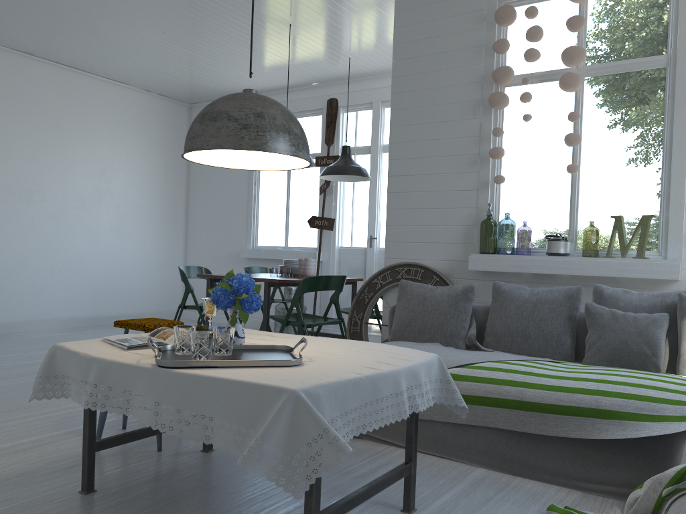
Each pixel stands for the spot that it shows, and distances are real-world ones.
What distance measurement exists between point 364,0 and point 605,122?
2689 mm

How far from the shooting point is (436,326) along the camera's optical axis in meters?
4.34

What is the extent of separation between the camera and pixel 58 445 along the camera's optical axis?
345 centimetres

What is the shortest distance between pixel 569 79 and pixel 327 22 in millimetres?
3007

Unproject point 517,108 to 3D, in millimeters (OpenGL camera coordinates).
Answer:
(1407, 1283, -4787)

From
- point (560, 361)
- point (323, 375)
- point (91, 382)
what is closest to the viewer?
point (323, 375)

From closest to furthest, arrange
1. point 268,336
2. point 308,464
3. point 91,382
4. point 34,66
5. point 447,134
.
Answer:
point 308,464 < point 91,382 < point 268,336 < point 447,134 < point 34,66

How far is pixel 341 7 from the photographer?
19.6 ft

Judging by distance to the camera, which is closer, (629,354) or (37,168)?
(629,354)

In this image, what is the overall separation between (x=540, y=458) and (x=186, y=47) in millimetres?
6330

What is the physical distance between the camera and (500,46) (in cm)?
464

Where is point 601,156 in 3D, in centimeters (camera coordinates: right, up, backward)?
(194, 83, -444)

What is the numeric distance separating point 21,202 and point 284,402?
23.8 feet

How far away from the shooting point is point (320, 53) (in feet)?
24.1

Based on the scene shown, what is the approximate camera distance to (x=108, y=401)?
238cm

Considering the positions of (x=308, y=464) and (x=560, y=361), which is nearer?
(x=308, y=464)

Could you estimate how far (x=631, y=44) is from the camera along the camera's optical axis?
4.33 m

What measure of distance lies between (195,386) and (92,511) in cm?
96

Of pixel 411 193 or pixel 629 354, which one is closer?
pixel 629 354

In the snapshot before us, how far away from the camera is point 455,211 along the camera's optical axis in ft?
16.4

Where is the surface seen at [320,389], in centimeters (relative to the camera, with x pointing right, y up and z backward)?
(-8, -42, -206)

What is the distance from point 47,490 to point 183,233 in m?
7.67

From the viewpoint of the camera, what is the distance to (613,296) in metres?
3.88
